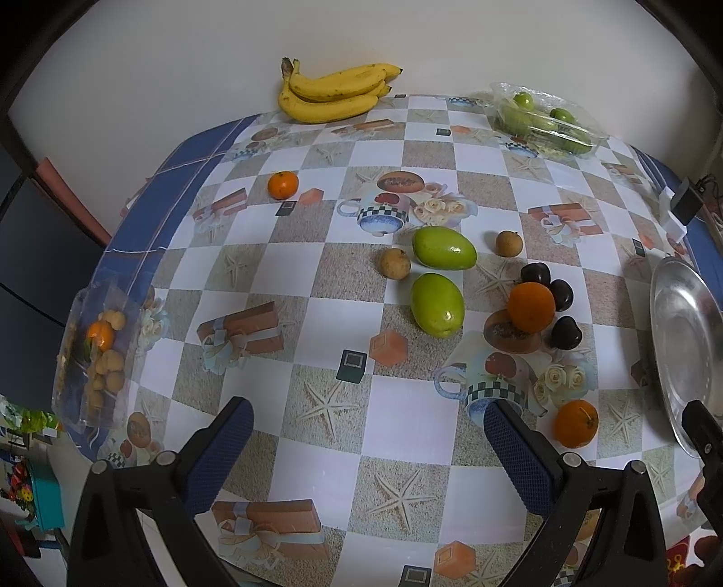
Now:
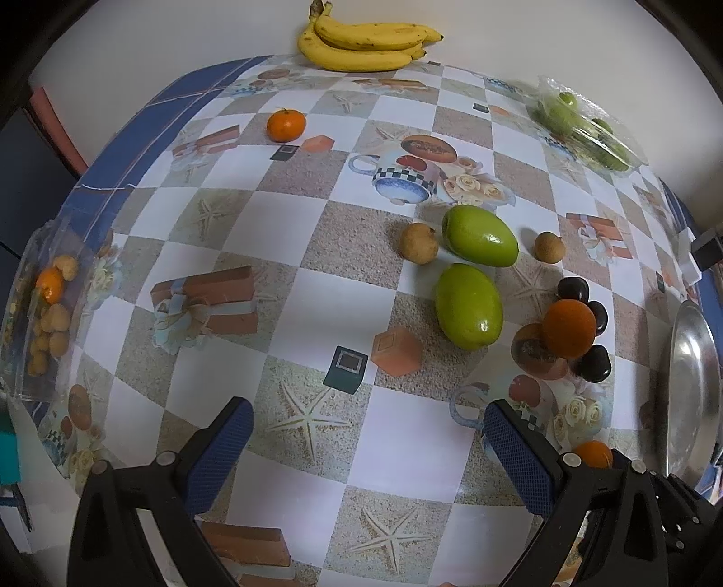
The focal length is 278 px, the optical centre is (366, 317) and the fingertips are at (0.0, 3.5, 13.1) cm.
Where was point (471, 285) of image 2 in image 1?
[431, 289]
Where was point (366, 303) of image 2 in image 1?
[361, 316]
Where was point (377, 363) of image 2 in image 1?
[374, 358]
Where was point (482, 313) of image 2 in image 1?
[441, 306]
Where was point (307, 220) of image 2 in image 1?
[311, 261]
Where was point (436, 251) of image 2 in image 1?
[409, 267]
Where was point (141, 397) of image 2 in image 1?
[196, 411]
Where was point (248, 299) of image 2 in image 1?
[275, 326]
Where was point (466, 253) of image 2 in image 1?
[433, 264]
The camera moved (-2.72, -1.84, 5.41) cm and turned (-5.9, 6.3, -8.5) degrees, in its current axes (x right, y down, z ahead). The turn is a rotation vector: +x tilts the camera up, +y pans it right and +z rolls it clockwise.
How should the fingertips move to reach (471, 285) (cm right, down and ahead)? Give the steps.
Same point in image 1: (431, 289)
Lens distortion: small
Corrected for the turn = (431, 289) rotated by (5.9, -6.3, 8.5) degrees = (406, 268)
Disparity in x = 406 - 471 = -65 px
Pixels from centre = 406 - 366 = 40 px
Depth = (focal length × move right - pixels from centre × move ahead) / disparity = (278 × (-2.72) - 40 × 5.41) / (-65) = (-756.16 - 216.4) / (-65) = -972.56 / (-65) = 15.0 cm
Right of the camera ≈ 6.0 cm
Down from the camera ≈ -1.8 cm
From the fingertips = (right, down, depth) - fingertips = (6.0, -1.8, 15.0) - (0.0, 3.5, 13.1) = (6.0, -5.3, 1.9) cm
Between the fingers? no
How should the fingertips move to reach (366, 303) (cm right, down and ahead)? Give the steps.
Same point in image 1: (361, 316)
Lens distortion: small
Corrected for the turn = (361, 316) rotated by (5.9, -6.3, 8.5) degrees = (333, 284)
Disparity in x = 333 - 366 = -33 px
Pixels from centre = 333 - 366 = -33 px
Depth = (focal length × move right - pixels from centre × move ahead) / disparity = (278 × (-2.72) - (-33) × 5.41) / (-33) = (-756.16 - (-178.53)) / (-33) = -577.63 / (-33) = 17.5 cm
Right of the camera = (x - centre x) × depth / focal length = (366 - 366) × 17.5 / 278 = 0.0 cm
Down from the camera = (y - centre y) × depth / focal length = (303 - 317) × 17.5 / 278 = -0.9 cm
From the fingertips = (right, down, depth) - fingertips = (0.0, -0.9, 17.5) - (0.0, 3.5, 13.1) = (0.0, -4.4, 4.4) cm
Between the fingers? no
